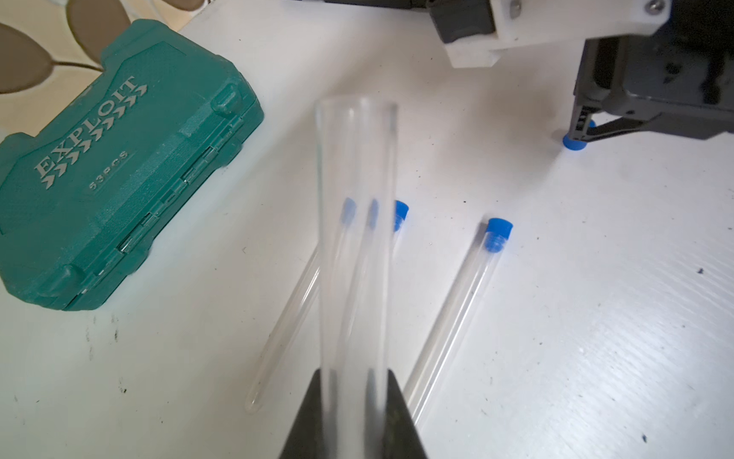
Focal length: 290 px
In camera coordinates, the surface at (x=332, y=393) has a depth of 7.5 centimetres.
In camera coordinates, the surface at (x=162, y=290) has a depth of 23.9 centimetres.
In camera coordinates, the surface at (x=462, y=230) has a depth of 21.9 centimetres.
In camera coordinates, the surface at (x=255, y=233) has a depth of 24.4 centimetres.
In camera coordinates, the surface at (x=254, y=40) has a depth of 33.2 centimetres.
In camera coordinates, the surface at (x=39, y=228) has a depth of 21.2 centimetres.
